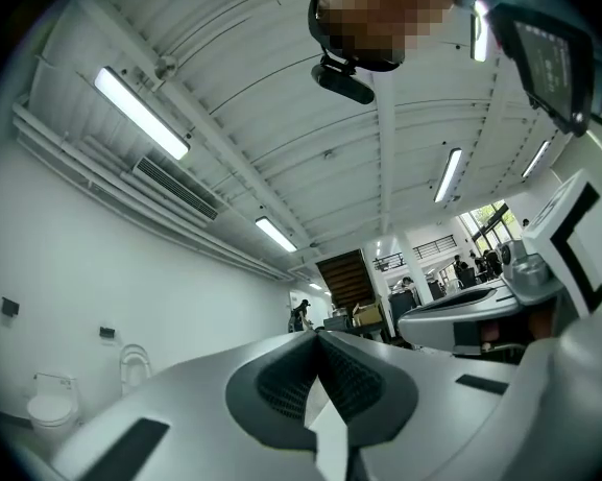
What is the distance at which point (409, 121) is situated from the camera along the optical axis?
1480 millimetres

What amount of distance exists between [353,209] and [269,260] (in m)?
2.571

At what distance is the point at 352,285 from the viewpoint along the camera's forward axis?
4.746 metres

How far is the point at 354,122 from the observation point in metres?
1.539

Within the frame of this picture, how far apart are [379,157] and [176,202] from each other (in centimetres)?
284.9

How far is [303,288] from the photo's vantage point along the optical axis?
5638 mm

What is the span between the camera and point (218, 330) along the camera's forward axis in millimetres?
2328

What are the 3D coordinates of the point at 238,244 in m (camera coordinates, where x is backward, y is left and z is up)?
(-3.441, 1.401, -0.083)

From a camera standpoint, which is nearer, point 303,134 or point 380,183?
point 303,134

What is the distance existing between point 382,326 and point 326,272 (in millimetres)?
2400

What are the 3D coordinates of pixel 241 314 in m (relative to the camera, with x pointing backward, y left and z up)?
(-2.955, 1.238, -1.498)

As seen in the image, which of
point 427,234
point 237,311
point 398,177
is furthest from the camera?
point 427,234

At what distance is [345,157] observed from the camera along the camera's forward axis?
194.6 cm

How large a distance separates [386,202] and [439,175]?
1262 millimetres

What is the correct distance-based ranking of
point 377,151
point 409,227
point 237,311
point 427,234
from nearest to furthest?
point 377,151 < point 237,311 < point 409,227 < point 427,234

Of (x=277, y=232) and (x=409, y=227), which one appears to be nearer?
(x=277, y=232)

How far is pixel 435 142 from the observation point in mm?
1695

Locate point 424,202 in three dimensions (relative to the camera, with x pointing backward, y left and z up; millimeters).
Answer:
(-2979, -2779, 908)

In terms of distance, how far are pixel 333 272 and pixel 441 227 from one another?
20.350 feet

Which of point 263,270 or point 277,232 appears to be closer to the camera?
point 277,232

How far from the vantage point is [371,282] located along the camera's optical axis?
409.5 centimetres

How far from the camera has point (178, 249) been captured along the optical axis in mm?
2273

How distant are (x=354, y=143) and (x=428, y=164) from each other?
4.864ft
